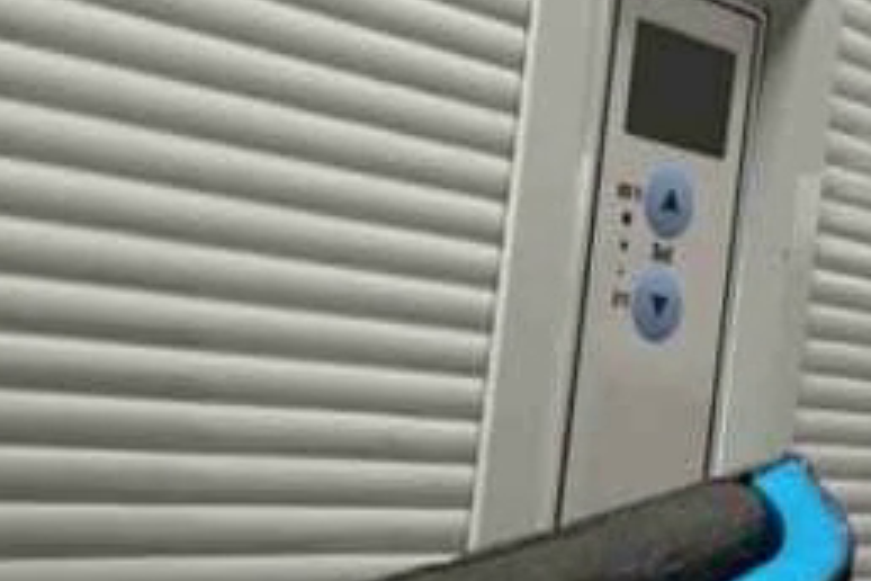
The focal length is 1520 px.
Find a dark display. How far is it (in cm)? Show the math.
Location: (683, 72)
Edge pixels: (674, 142), (687, 34)
Size in the image = sqrt((687 - 674)**2 + (142 - 34)**2) = 109 px
True size ~ 1.9 cm
Depth = focal length * true size / size in the image = 1520 * 1.9 / 109 = 26.5 cm
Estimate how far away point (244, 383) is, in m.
0.206
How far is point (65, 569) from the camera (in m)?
0.191
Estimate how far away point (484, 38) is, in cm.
22.8
